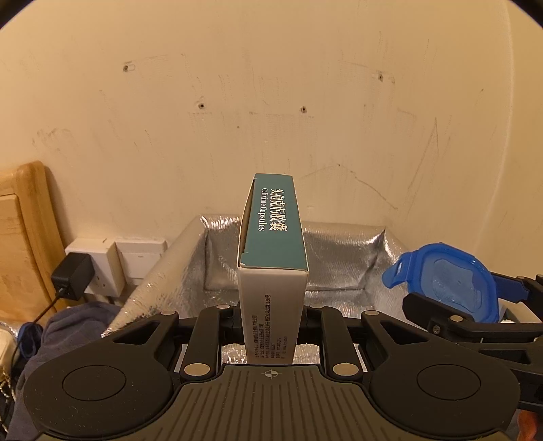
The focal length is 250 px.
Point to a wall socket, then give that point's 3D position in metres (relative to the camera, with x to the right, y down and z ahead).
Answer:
(98, 268), at (-0.257, 0.051, 0.309)

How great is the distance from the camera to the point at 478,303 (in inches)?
5.10

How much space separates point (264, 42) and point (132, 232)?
0.313 m

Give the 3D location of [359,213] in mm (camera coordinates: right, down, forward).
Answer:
(127, -29, 354)

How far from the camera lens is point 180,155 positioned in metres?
0.291

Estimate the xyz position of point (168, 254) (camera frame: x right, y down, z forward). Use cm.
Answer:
(-10.0, 1.9, 22.8)

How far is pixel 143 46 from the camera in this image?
21.6cm

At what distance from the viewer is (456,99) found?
0.899ft

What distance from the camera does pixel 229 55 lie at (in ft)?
0.786

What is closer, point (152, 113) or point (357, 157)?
point (152, 113)

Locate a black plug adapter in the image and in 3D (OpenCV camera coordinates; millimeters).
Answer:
(69, 277), at (-260, 56, 244)

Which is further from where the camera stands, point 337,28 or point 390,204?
point 390,204

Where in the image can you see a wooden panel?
(24, 237)

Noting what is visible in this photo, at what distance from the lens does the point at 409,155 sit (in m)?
0.317

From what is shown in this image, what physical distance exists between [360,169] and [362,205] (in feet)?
0.178

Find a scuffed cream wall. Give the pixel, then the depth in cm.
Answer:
(272, 102), 27.3 cm

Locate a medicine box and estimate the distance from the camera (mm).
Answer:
(273, 271), 67 mm

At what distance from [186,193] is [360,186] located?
0.236 m

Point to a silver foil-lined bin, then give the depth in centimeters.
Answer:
(339, 257), 34.4 centimeters

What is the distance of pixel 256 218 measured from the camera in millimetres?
85

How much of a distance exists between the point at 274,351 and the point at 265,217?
51 mm

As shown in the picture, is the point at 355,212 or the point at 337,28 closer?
the point at 337,28

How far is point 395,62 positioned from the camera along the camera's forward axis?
0.251 metres
